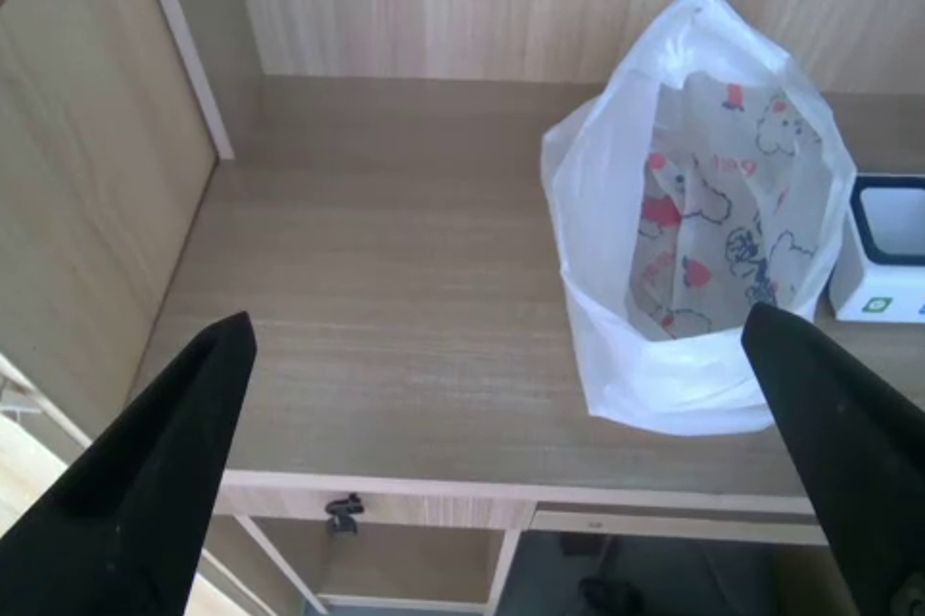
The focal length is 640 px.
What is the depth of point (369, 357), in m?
0.490
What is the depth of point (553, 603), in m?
1.038
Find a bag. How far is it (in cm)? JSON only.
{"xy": [699, 169], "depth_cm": 58.1}
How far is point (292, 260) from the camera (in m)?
0.544
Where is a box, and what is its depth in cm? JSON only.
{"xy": [908, 269], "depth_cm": 46.8}
